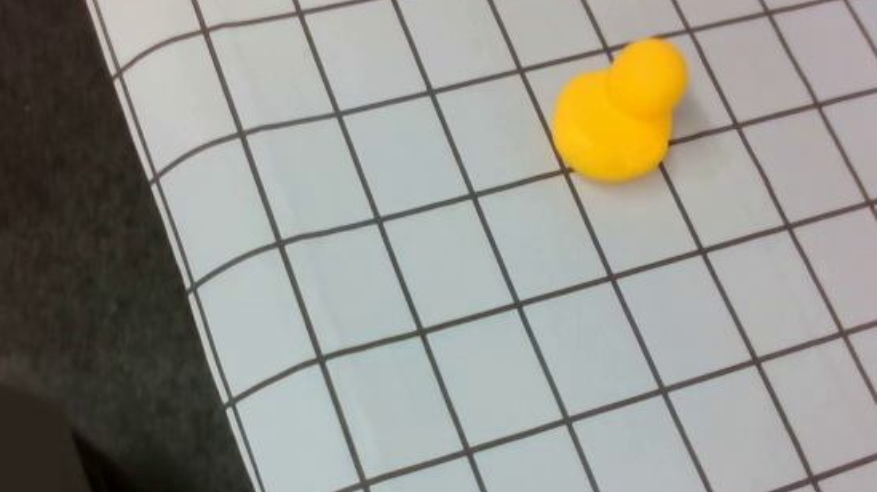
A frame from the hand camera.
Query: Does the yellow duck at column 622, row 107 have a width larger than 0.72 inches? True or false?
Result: true
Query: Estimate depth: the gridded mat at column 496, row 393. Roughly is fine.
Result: The gridded mat at column 496, row 393 sits 14 inches from the camera.
